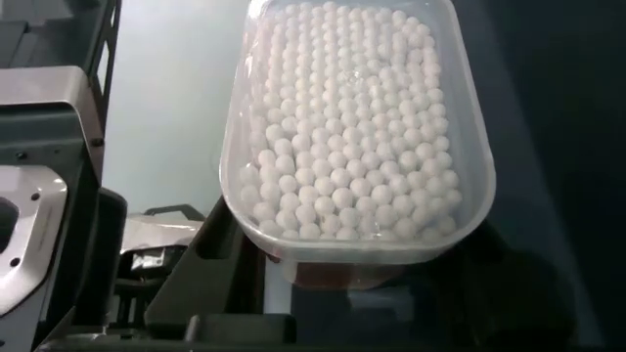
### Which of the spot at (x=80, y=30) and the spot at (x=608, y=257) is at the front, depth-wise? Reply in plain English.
The spot at (x=608, y=257), it seems.

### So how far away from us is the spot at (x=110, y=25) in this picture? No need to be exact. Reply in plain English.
About 416mm.

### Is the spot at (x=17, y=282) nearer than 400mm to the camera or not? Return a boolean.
True

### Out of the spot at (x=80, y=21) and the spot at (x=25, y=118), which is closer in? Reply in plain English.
Going with the spot at (x=25, y=118).

